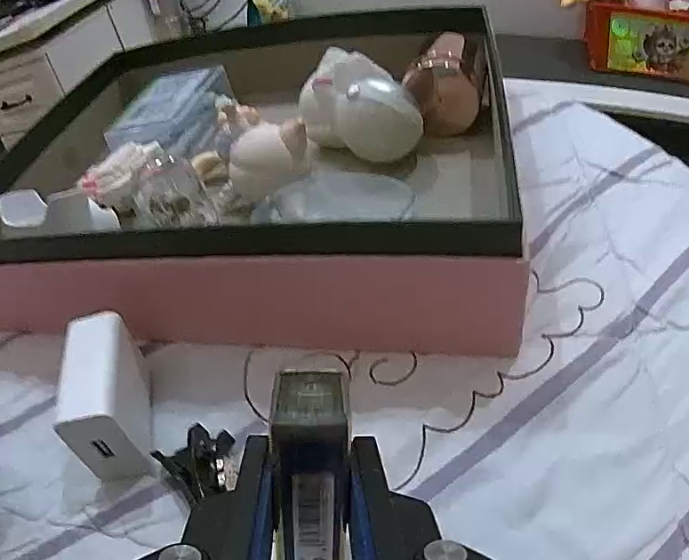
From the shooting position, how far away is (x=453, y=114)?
0.286m

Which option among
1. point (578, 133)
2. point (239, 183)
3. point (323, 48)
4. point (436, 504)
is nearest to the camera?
point (436, 504)

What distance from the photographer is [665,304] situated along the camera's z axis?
0.634 feet

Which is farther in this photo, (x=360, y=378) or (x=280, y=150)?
(x=280, y=150)

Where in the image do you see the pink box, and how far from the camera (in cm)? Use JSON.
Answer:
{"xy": [247, 302], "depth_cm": 19.7}

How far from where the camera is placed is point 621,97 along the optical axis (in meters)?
0.937

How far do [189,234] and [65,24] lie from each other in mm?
1188

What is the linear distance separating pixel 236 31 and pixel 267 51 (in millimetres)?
27

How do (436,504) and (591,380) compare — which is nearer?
(436,504)

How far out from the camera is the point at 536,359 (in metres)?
0.188

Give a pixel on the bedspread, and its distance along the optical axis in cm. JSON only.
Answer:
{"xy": [629, 437], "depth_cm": 15.7}

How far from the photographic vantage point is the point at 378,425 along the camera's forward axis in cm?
18.0

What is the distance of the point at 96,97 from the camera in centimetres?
35.8

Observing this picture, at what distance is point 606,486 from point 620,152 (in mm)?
192

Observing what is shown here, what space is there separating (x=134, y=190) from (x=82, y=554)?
0.189 m

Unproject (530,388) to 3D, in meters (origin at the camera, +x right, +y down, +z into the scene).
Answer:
(0.065, 0.037, 0.180)

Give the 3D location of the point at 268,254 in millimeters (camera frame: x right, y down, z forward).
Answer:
(-25, -8, 181)

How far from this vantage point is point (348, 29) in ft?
1.123

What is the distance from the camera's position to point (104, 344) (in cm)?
18.1
